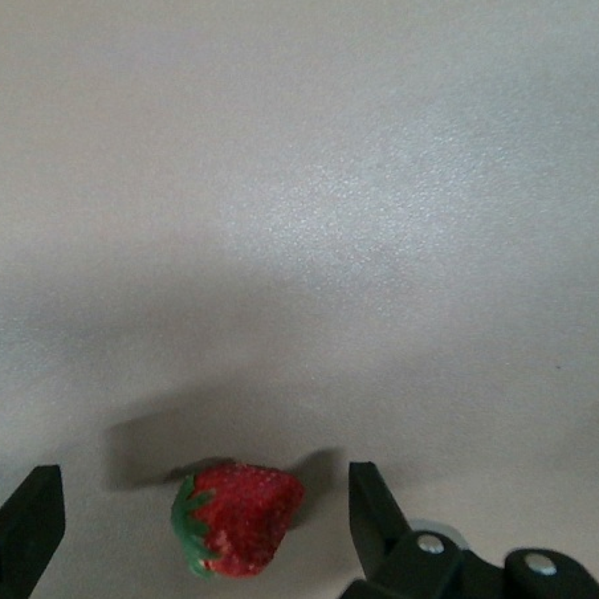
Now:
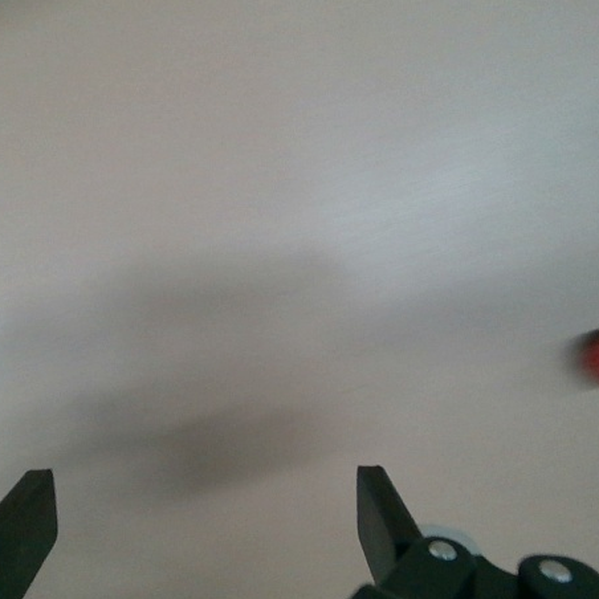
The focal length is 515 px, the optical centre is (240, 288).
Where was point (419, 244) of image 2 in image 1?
[396, 235]
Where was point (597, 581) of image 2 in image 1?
on the gripper
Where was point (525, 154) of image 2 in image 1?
[569, 72]
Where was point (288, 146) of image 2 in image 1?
[160, 72]
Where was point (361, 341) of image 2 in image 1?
[303, 408]
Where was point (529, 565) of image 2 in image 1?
on the gripper
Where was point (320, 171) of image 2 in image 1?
[218, 114]
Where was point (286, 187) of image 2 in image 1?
[161, 144]
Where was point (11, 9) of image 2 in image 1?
out of view
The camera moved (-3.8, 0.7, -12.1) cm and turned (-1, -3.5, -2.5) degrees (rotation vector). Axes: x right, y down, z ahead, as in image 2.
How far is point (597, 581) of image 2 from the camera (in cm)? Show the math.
Match in image 1: it moves with the camera, so can't triangulate
Estimated depth: about 9.3 cm
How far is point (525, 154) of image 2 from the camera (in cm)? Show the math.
Match in image 1: (569, 72)
Lens distortion: small
Without the rotation = (569, 72) rotated by (1, 3.5, 2.5) degrees = (628, 68)
Parallax in x = 628 - 525 = 103 px
Pixels from centre = 628 - 240 = 388 px
Depth = (focal length * move right - pixels from centre * move ahead) / parallax = (515 * (-3.8) - 388 * (-12.1)) / 103 = (-1957 - (-4694.8)) / 103 = 2737.8 / 103 = 26.6 cm
